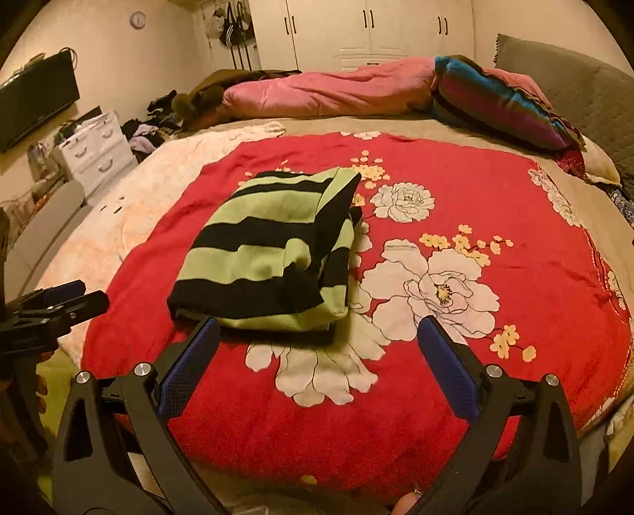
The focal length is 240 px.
Input: What's the front-to-back distance from point x=298, y=444 to the red blanket seen at x=495, y=205, relative to the camera (centimetres)? Roughly is fine. Just the number.
Output: 19
